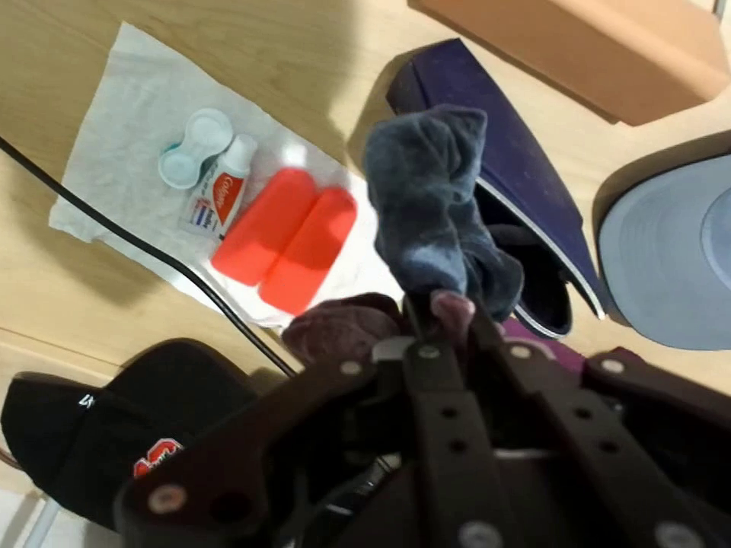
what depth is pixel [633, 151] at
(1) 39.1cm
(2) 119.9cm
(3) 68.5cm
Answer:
(1) 39.1cm
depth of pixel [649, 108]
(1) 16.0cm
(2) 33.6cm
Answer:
(2) 33.6cm
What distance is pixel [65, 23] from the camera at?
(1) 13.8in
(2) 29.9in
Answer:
(1) 13.8in
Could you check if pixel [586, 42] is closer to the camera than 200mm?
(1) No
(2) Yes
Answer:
(1) No
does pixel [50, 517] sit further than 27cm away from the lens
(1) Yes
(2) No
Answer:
(1) Yes
